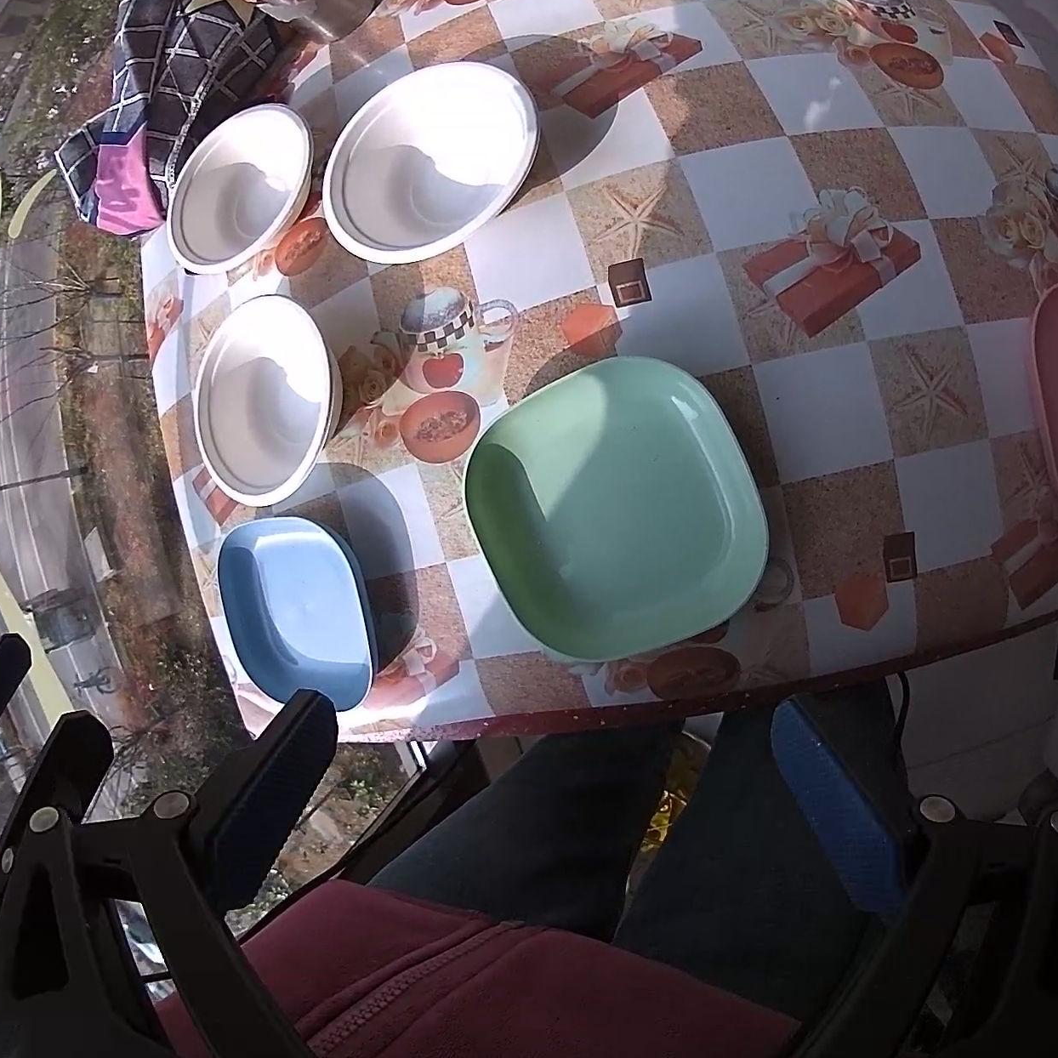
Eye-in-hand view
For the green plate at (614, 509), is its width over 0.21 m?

no

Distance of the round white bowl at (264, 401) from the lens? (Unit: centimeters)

29.6 cm

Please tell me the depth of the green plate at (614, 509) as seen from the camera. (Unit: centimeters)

26.8 cm

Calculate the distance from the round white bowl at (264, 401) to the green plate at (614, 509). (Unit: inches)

9.1 in

